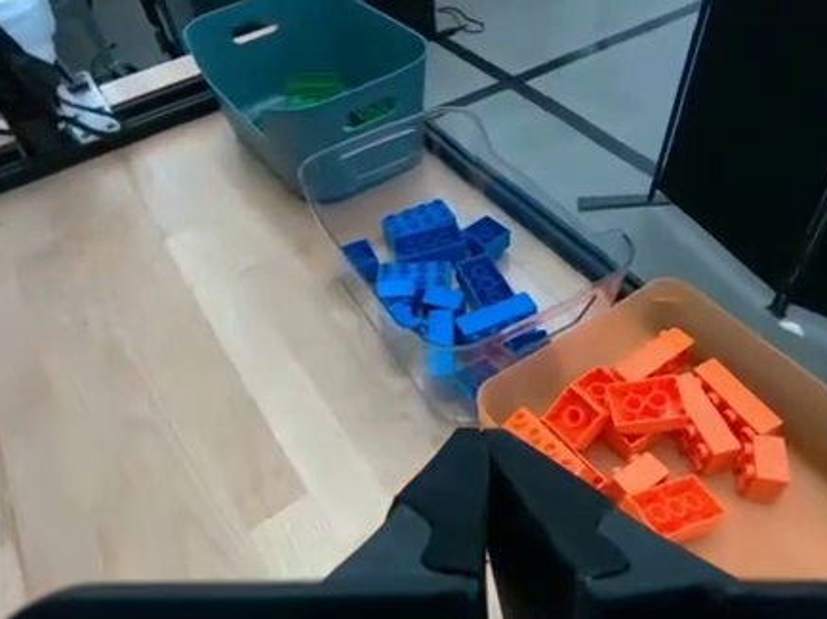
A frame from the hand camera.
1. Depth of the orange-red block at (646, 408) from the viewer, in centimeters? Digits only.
42
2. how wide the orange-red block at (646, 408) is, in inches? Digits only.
2
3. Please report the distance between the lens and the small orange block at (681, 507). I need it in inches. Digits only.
15
